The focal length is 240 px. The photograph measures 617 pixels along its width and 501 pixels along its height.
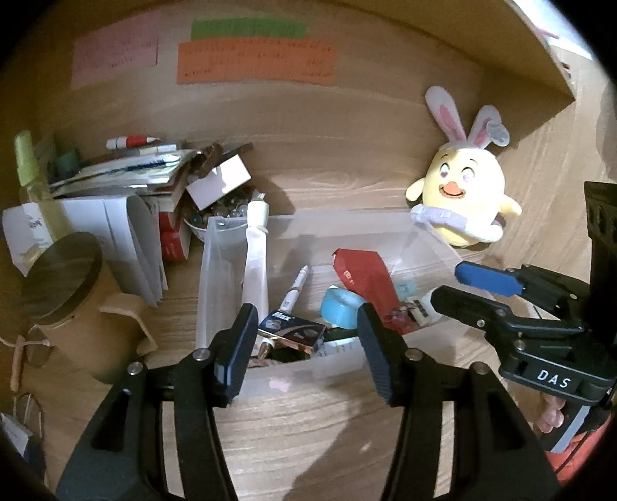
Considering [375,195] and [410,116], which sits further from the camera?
[375,195]

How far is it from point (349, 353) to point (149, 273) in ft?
0.666

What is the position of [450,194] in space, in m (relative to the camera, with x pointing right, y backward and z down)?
(0.225, -0.319, -0.087)

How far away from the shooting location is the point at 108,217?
14.6 cm

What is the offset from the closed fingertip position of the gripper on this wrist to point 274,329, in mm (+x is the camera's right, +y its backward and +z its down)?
(-25, -40, 26)

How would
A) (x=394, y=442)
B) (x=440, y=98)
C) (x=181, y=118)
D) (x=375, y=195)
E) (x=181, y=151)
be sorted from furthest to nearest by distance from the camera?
(x=375, y=195) → (x=440, y=98) → (x=181, y=118) → (x=181, y=151) → (x=394, y=442)

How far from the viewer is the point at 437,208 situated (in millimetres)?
328

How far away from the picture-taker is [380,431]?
0.495ft

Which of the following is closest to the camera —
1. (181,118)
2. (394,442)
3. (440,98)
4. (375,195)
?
(394,442)

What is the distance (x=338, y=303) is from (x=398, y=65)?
1.175 feet

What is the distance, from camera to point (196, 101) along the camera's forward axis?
239 mm

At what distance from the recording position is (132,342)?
0.496 feet

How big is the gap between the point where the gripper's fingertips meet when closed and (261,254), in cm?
9.2

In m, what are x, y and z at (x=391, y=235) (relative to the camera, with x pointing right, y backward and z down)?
(0.111, -0.303, -0.019)

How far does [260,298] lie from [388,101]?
341 mm

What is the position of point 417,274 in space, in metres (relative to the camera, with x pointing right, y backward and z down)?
(0.148, -0.298, 0.035)

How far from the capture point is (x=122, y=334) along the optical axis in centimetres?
13.8

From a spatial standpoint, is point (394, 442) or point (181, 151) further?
point (181, 151)

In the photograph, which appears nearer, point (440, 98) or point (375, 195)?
point (440, 98)

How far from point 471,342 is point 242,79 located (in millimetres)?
438

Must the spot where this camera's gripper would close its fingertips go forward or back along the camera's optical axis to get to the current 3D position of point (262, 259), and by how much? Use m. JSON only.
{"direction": "forward", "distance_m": 0.074}

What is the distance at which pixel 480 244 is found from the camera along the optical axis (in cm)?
38.9

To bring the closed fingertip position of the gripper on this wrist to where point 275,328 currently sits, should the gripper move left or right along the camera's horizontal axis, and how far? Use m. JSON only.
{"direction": "left", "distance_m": 0.025}

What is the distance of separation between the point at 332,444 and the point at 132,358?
18.5 centimetres

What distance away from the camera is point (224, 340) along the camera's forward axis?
89mm

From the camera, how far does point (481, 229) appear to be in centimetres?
28.5

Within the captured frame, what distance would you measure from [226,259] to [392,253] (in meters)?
0.224
